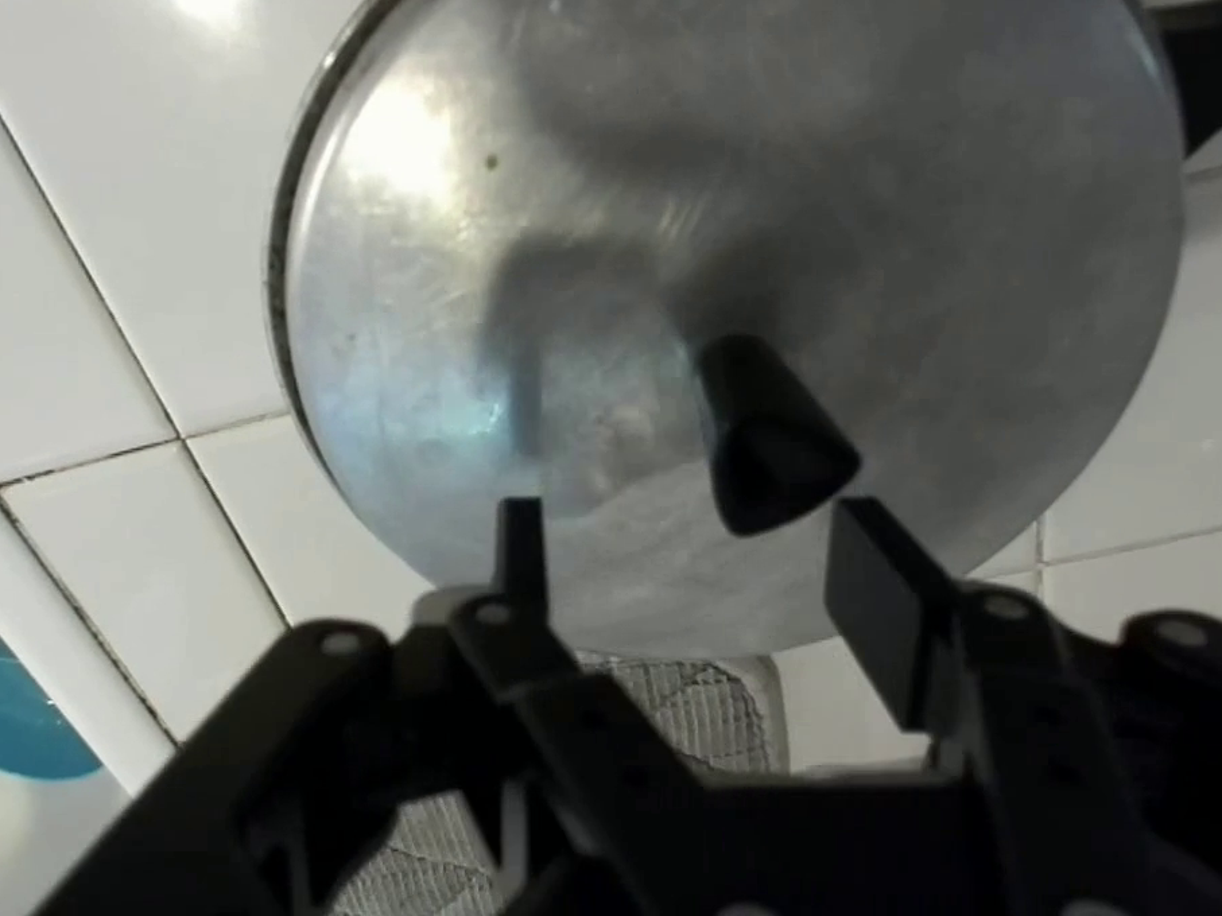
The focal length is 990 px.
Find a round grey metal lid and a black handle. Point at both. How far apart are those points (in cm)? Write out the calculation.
Round grey metal lid: at (655, 150), depth ≈ 14.7 cm
Black handle: at (782, 455), depth ≈ 14.5 cm
Difference in the image plane ≈ 4.9 cm
Depth difference = 14.7 - 14.5 = 0.2 cm
Distance = √(difference in the image plane² + depth difference²) = √(4.9² + 0.2²) = 4.9 cm
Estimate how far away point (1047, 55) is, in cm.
14.6
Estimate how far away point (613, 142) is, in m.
0.15
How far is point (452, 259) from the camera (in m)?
0.16
